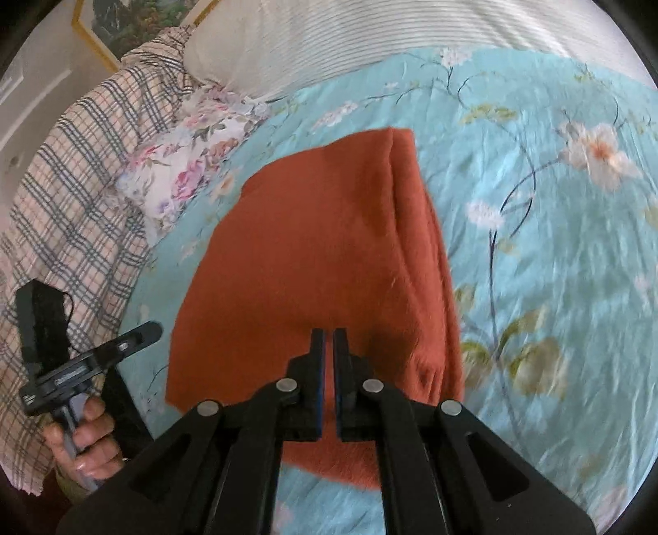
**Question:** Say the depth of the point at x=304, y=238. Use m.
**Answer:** Approximately 0.178 m.

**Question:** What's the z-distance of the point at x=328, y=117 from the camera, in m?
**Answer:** Approximately 0.344 m.

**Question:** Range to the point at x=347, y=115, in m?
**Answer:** Approximately 0.322 m.

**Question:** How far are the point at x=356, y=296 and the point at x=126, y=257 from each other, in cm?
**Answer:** Approximately 57.5 cm.

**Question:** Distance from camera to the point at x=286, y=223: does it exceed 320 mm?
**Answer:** No.

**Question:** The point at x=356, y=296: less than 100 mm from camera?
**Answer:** No.

